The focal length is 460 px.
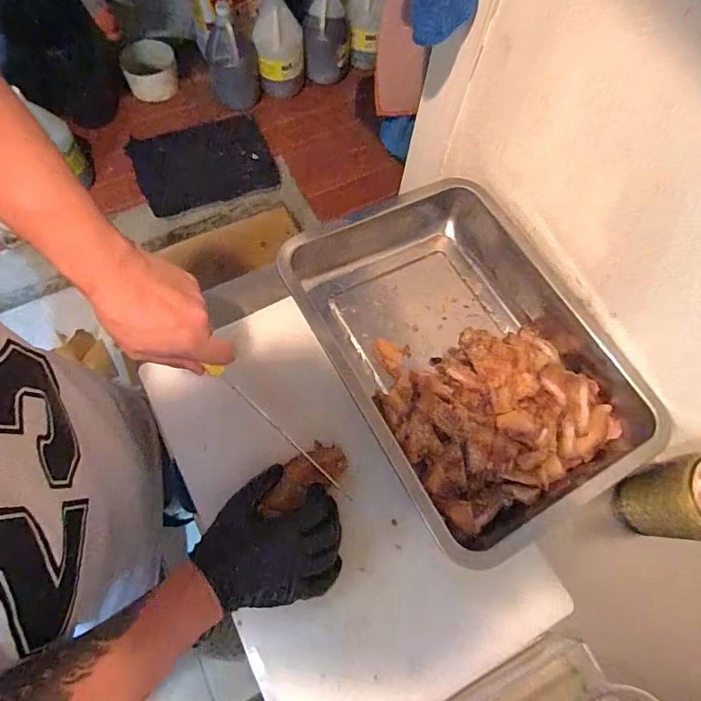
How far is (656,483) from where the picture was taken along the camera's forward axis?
465 millimetres

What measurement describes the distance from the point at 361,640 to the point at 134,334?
0.358m

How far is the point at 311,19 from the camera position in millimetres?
1298

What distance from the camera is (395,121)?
1.325m

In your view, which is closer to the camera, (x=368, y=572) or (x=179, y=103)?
(x=368, y=572)

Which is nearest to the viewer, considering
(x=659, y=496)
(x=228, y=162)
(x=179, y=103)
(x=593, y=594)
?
(x=659, y=496)

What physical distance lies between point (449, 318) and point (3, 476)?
47.5 cm

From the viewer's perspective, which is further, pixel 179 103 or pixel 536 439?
pixel 179 103

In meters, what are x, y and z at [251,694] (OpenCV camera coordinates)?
(-0.221, 0.765, 0.983)

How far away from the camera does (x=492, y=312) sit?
0.592m

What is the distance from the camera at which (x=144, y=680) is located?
0.336 meters

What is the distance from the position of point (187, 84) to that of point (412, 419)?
4.545 feet

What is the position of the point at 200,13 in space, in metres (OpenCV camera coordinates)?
(-0.413, -0.922, 1.260)

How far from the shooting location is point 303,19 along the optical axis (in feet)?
4.254

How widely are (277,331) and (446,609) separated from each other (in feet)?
1.146

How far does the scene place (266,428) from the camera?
510mm

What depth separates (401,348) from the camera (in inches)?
21.38

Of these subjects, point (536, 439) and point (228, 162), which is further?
point (228, 162)

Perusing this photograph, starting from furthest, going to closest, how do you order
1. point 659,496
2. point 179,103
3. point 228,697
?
point 179,103 > point 228,697 > point 659,496

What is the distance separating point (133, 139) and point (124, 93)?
19.0 cm

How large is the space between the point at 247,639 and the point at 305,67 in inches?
56.25

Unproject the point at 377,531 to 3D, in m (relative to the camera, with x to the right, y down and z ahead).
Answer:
(0.027, 0.188, 0.470)

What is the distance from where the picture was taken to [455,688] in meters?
0.439
